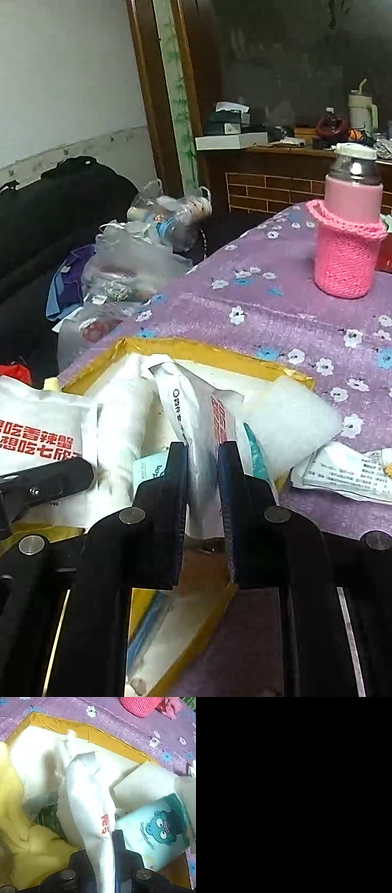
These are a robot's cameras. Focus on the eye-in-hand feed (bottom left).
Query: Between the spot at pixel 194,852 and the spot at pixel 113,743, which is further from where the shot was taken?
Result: The spot at pixel 113,743
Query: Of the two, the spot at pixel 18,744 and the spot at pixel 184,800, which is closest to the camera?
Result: The spot at pixel 184,800
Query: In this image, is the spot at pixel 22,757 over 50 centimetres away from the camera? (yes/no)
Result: No
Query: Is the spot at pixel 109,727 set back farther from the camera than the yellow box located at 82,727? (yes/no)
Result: Yes
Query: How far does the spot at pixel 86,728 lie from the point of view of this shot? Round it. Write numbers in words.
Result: Twenty-two centimetres
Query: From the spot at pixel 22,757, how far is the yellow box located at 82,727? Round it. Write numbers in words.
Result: Eight centimetres
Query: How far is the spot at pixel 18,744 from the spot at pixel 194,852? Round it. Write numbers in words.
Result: Twenty-one centimetres
